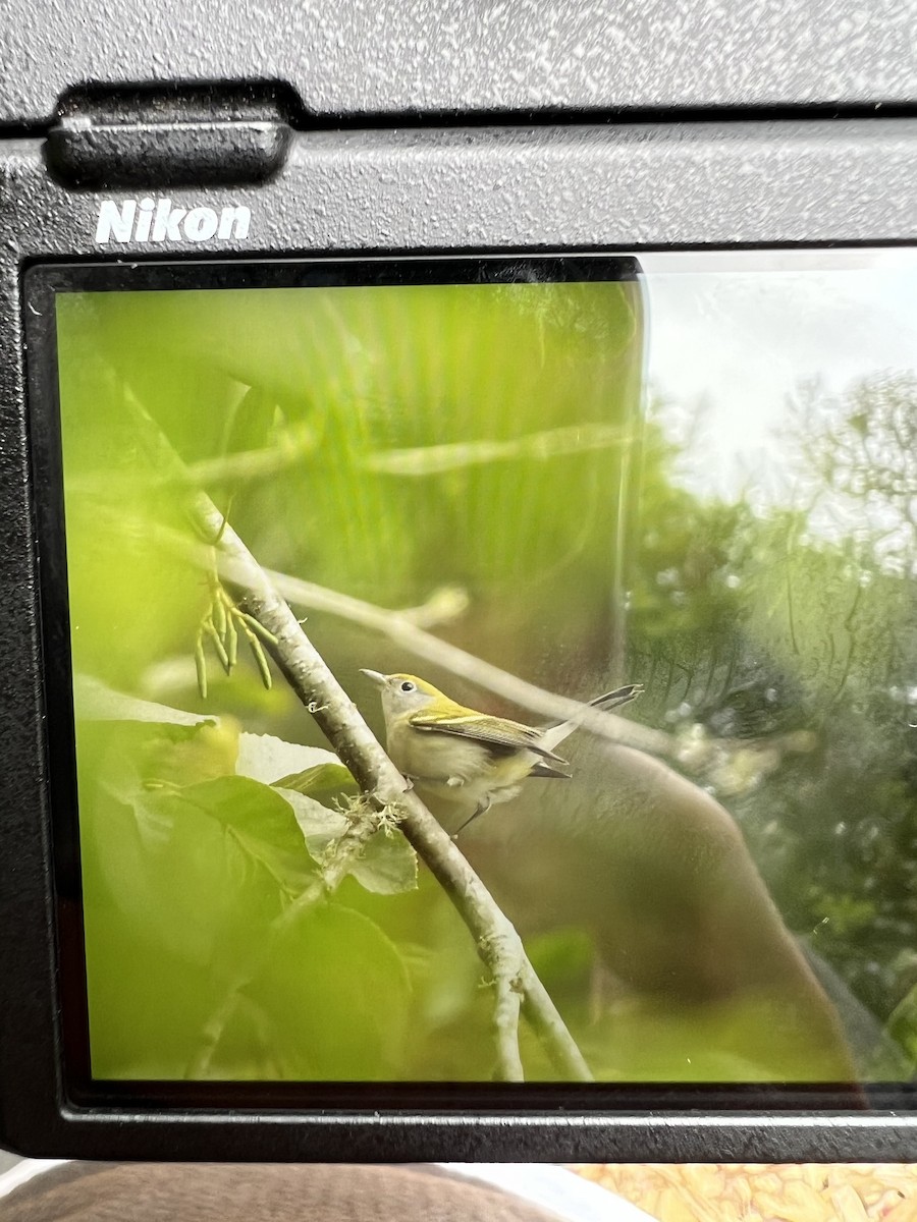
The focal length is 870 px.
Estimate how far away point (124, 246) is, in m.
0.050
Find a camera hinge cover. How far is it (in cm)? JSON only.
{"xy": [170, 135], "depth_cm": 4.9}
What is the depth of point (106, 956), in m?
0.053
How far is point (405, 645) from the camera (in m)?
0.051
